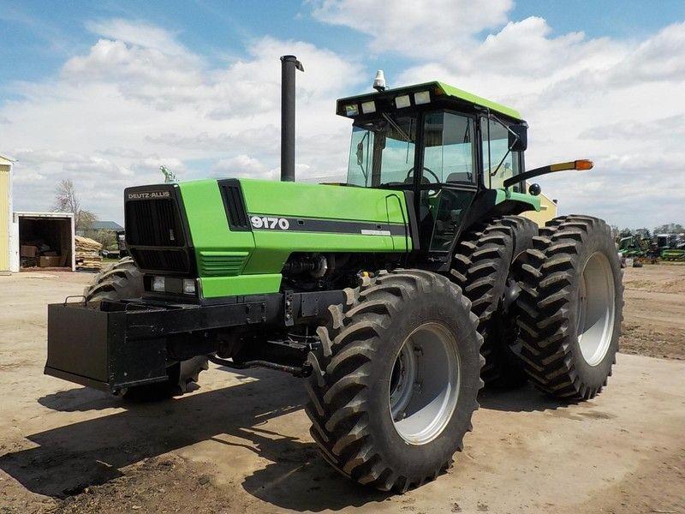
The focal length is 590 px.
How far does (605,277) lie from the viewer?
21.3 ft

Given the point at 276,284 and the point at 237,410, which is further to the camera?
the point at 237,410

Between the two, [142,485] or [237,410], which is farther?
[237,410]

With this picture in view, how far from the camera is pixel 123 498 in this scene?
12.2 feet

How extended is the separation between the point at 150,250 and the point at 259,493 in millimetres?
1809

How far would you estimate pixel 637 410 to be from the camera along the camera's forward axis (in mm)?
5574

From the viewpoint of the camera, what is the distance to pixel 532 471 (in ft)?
13.6

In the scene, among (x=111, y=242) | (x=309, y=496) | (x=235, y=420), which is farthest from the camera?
(x=111, y=242)

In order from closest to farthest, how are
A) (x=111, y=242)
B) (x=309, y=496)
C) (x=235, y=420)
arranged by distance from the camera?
(x=309, y=496) → (x=235, y=420) → (x=111, y=242)

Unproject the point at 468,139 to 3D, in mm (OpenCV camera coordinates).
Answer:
(1227, -1144, 5750)

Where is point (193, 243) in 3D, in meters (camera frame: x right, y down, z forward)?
(-0.96, -0.09, 3.82)

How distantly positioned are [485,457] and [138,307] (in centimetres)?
272

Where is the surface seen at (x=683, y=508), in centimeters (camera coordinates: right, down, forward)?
(209, 154, 362)

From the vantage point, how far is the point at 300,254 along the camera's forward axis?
4.60m

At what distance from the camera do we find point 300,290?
15.4 feet

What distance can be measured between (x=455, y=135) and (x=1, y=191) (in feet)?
72.6

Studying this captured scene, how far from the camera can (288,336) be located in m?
4.69

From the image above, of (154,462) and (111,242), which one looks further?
(111,242)

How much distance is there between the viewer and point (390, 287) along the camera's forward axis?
12.8ft

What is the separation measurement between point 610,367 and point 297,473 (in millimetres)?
3821

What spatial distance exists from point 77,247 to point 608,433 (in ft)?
87.0

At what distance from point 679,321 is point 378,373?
30.4ft

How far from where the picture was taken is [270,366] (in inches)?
169
